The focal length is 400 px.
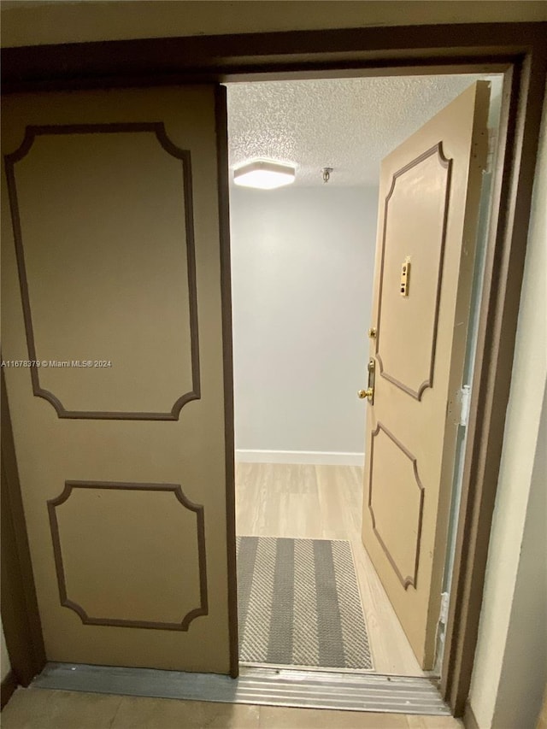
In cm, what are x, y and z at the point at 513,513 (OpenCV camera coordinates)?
(69, 43, 116)

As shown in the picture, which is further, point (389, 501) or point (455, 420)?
point (389, 501)

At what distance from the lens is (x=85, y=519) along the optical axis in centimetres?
147

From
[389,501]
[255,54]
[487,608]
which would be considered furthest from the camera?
[389,501]

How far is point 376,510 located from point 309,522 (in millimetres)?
678

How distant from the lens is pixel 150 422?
1367mm

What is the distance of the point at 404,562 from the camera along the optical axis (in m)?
1.72

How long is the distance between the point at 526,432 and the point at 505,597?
1.68 ft

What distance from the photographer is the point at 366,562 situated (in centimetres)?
223

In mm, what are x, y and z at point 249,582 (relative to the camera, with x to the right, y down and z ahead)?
(-122, 1129, 2082)

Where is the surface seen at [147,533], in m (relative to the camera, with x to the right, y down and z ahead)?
(-0.46, 0.62, 1.46)

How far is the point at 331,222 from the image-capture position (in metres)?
3.02

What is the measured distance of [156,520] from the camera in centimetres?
145

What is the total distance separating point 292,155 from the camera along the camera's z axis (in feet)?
7.05

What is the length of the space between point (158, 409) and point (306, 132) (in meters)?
1.36

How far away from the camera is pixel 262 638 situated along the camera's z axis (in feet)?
5.72

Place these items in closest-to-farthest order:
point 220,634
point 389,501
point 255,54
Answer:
point 255,54, point 220,634, point 389,501

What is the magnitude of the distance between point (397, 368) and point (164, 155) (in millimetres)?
1207

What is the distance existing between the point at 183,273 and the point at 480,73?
1.03 meters

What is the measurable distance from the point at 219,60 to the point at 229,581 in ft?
5.45

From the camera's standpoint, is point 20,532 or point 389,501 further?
point 389,501

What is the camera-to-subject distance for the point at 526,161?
1070 millimetres
